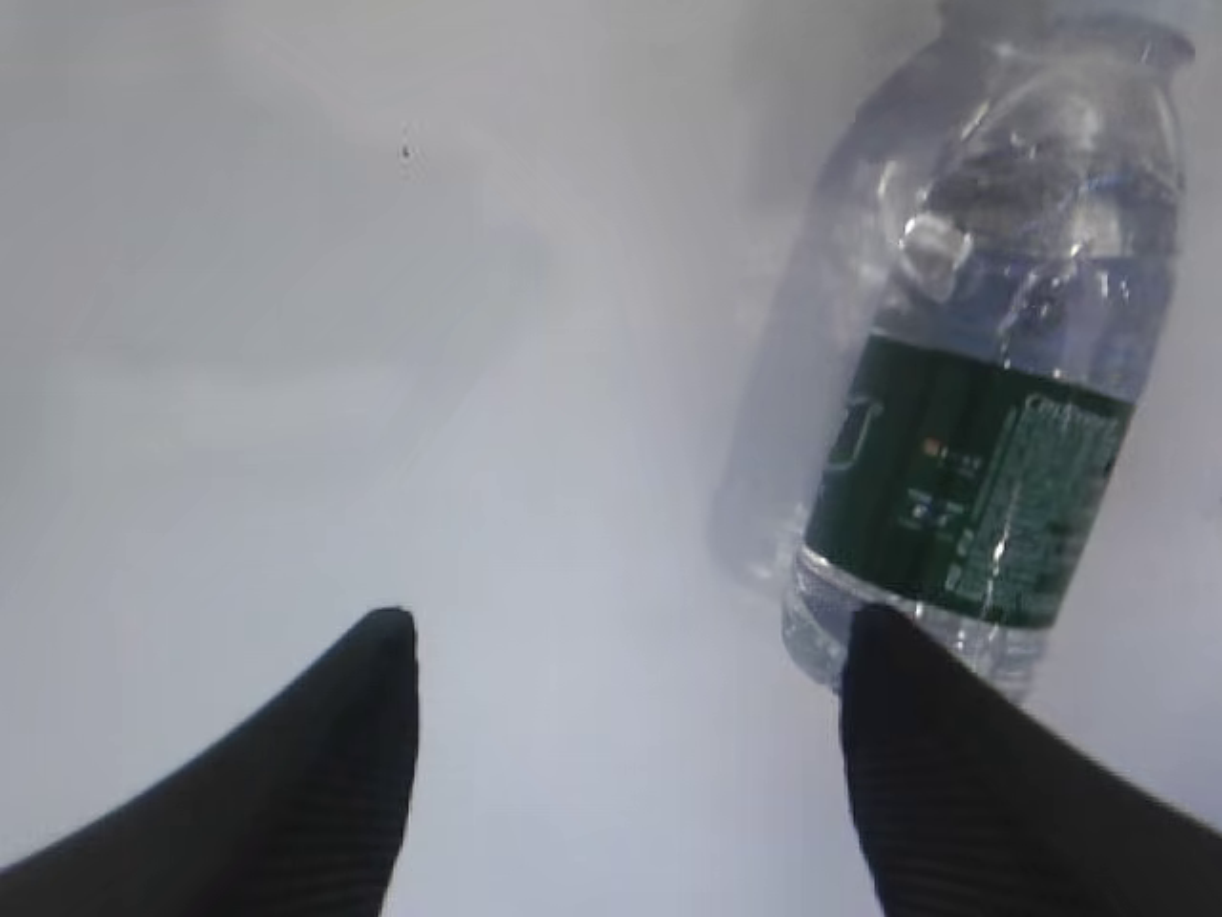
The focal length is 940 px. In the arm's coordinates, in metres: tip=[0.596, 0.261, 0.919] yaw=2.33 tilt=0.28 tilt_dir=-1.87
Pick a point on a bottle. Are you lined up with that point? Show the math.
Bottle: pixel (1012, 342)
Spot straight below the gripper: (693, 477)
Error right in the picture ~ 0.067 m
Error up in the picture ~ 0.040 m
Picture right, in the arm's axes = (cos(yaw), sin(yaw)) = (cos(2.33), sin(2.33)) = (-0.688, 0.725)
Picture up, in the arm's axes = (-sin(yaw), cos(yaw)) = (-0.725, -0.688)
Move = error right * picture right + error up * picture up = 0.067 * (-0.688, 0.725) + 0.040 * (-0.725, -0.688) = (-0.075, 0.021) m
New position = tip + move = (0.596, 0.261) + (-0.075, 0.021) = (0.521, 0.282) m
Distance to move = sqrt((-0.075)**2 + 0.021**2) = 0.078 m
Lined up (within 0.02 m)? 0.078 >= 0.02, so no
